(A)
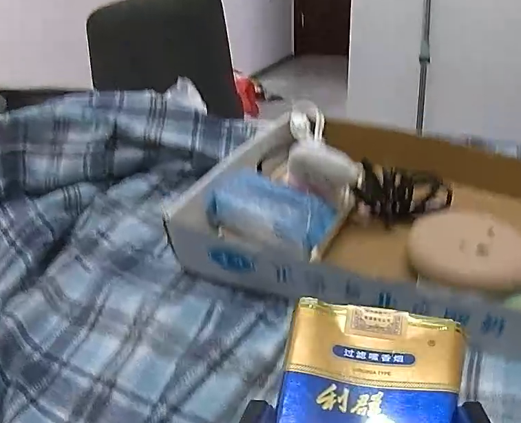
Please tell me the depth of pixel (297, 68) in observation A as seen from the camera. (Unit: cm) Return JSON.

{"answer_cm": 373.4}

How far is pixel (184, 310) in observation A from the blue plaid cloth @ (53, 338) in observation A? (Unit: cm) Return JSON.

{"answer_cm": 9.4}

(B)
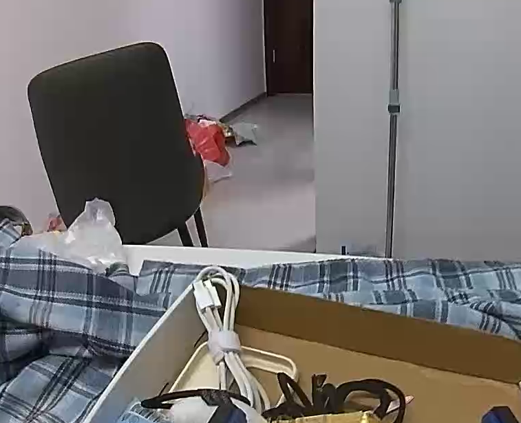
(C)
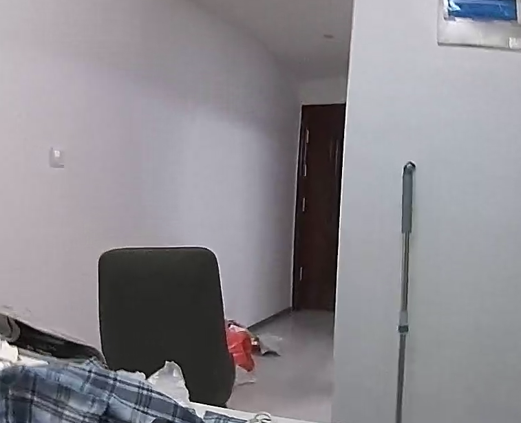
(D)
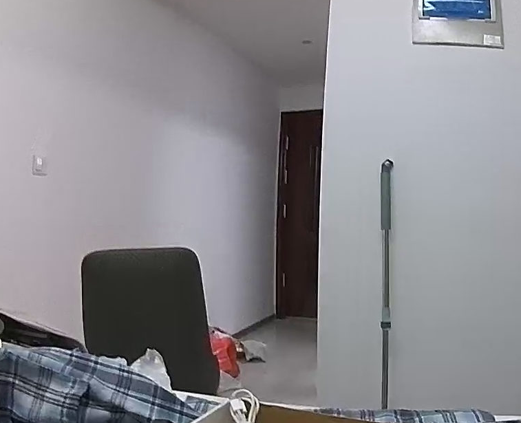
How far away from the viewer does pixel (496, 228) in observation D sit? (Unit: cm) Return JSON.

{"answer_cm": 123.6}

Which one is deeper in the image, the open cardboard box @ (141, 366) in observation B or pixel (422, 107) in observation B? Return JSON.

{"answer": "pixel (422, 107) in observation B"}

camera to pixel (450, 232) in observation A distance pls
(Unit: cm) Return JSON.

{"answer_cm": 24.5}

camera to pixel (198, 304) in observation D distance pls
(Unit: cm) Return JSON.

{"answer_cm": 120.2}

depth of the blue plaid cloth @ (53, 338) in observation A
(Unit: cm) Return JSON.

{"answer_cm": 24.2}

